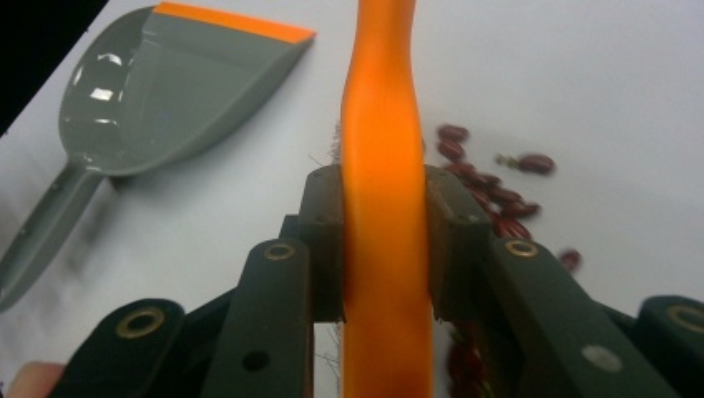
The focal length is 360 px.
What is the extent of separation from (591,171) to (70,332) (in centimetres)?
31.7

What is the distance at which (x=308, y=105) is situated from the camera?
226 millimetres

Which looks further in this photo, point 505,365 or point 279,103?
point 279,103

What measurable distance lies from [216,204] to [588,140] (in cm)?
20.5

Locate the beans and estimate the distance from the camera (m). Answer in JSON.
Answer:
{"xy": [493, 194], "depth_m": 0.169}

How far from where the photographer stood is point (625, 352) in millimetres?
48

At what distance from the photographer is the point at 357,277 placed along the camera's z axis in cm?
8.6

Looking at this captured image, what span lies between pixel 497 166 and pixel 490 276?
4.48 inches

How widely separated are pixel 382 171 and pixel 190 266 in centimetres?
17.9

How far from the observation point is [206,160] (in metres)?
0.241

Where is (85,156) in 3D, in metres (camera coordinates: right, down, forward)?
(-0.177, -0.028, 0.238)

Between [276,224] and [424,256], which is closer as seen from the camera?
[424,256]

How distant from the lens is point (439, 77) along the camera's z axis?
20.0 centimetres

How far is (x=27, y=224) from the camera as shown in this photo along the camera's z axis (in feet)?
0.735

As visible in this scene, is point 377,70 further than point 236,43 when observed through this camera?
No

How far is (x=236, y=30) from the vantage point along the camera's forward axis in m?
0.263

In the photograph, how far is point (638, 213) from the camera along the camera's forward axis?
0.481ft

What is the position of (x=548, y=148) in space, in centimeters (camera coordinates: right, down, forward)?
(9.2, -2.3, 16.7)
